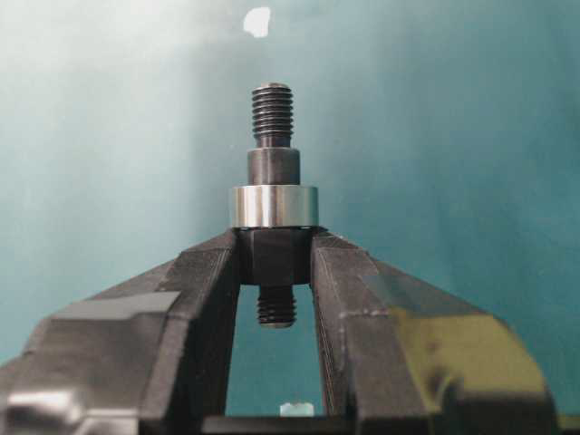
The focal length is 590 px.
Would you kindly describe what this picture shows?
Two dark gripper jaws, one with a yellow patch, hold a dark metal shaft with threaded ends and a silver collar above a teal surface.
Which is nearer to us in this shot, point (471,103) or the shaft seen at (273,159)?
shaft seen at (273,159)
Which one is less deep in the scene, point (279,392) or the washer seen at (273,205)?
washer seen at (273,205)
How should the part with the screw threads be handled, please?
Grip it firmly, avoiding the threads.
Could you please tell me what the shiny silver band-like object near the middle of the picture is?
It looks like a metal ring or collar fitted around a darker part.
